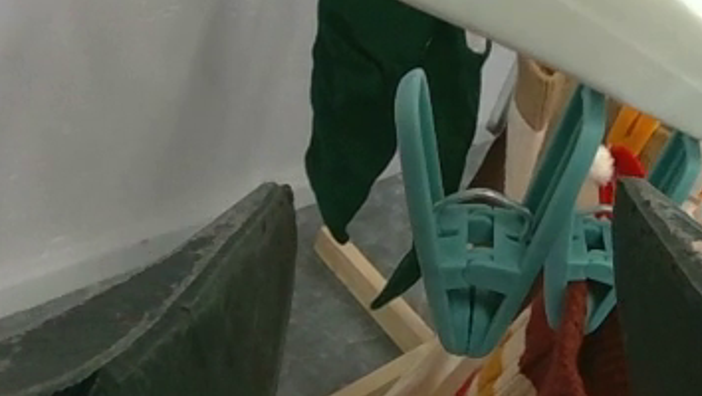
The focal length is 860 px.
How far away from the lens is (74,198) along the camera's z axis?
57.8cm

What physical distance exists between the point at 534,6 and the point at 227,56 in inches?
19.79

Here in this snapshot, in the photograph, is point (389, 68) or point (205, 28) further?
point (205, 28)

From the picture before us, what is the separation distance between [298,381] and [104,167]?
18.7cm

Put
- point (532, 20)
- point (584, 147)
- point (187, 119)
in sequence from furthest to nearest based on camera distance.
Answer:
point (187, 119)
point (584, 147)
point (532, 20)

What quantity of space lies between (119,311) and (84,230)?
529mm

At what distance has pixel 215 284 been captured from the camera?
10.4cm

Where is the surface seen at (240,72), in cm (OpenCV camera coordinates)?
(-7.4, -8.7, 59.8)

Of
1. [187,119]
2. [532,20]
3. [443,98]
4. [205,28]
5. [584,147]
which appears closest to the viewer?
[532,20]

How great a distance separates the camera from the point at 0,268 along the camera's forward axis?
57.7 cm

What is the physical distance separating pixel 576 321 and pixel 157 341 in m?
0.123

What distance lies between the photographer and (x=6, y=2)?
17.89 inches

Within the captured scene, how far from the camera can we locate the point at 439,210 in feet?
0.474

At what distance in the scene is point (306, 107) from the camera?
667 millimetres

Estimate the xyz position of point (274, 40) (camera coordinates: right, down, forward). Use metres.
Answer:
(-0.051, -0.110, 0.596)

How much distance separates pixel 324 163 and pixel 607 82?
0.413m

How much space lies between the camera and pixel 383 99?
0.472 m

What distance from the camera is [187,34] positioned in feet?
1.785

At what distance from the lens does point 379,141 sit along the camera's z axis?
48.9cm

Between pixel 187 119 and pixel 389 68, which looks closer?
pixel 389 68

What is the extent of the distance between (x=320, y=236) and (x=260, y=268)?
54.5 centimetres

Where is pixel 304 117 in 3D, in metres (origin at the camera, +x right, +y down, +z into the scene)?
(-0.034, -0.064, 0.675)
